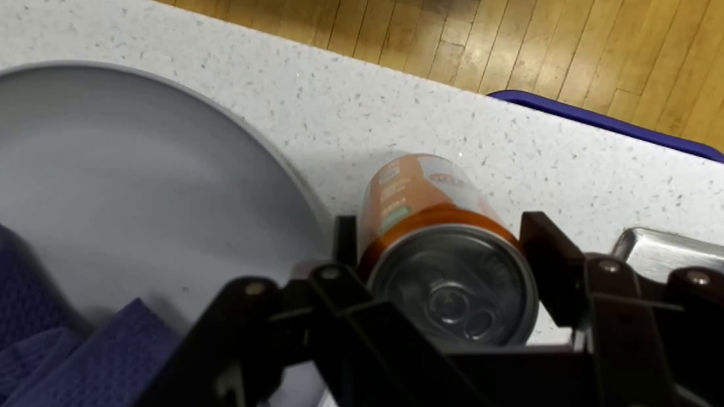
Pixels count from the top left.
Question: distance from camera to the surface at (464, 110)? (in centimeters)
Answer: The surface at (464, 110) sits about 24.9 centimeters away.

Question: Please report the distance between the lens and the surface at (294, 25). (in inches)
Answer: 41.6 inches or so.

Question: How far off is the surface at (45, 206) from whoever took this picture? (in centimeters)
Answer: It's about 26.2 centimeters away.

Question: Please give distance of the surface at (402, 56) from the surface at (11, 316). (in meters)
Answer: My estimate is 0.956 meters.

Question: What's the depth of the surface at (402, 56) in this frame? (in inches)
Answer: 42.2 inches from the camera.

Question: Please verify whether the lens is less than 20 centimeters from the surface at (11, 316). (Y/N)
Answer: N

